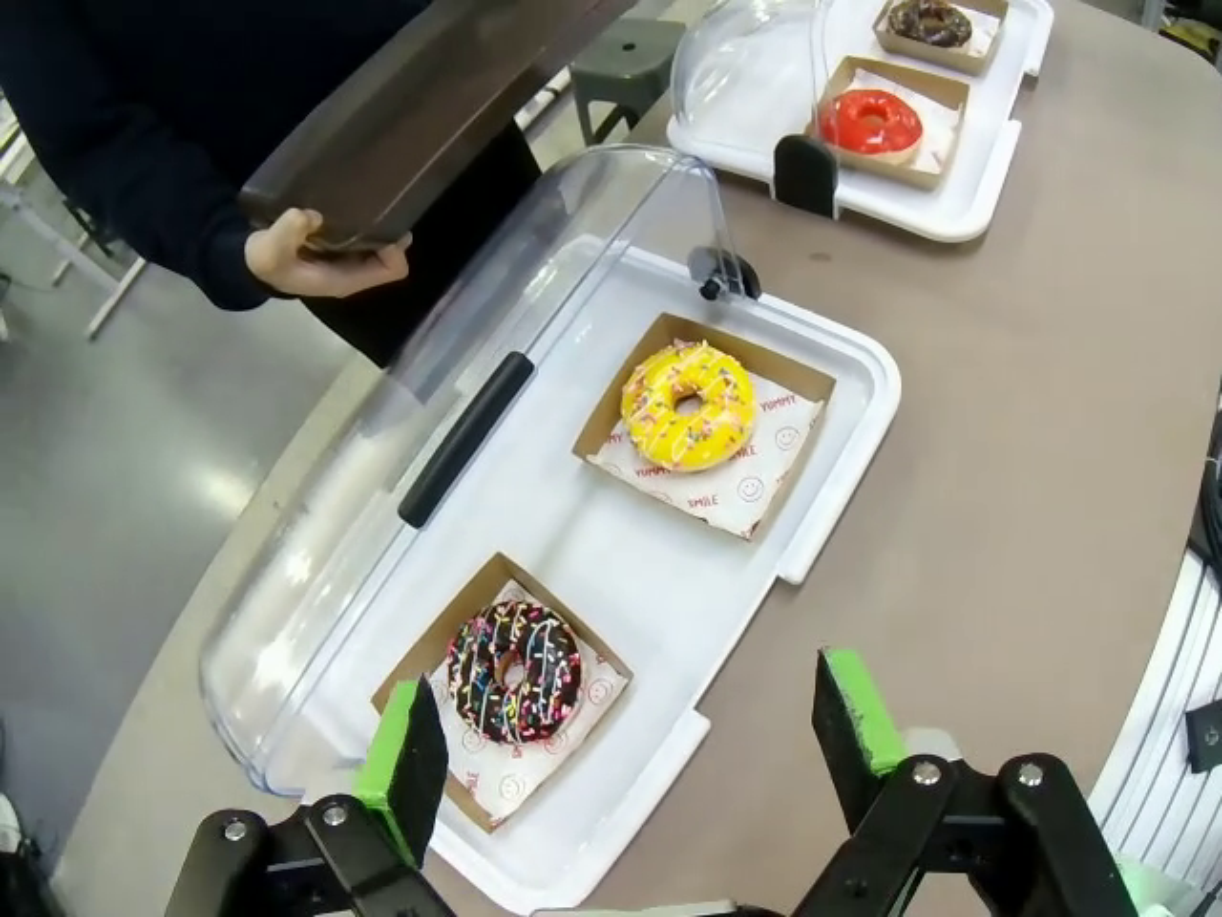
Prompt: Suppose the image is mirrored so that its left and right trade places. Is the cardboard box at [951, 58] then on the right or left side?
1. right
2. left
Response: 2

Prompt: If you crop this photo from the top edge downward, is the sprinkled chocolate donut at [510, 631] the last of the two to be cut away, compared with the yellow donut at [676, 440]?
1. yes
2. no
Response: 1

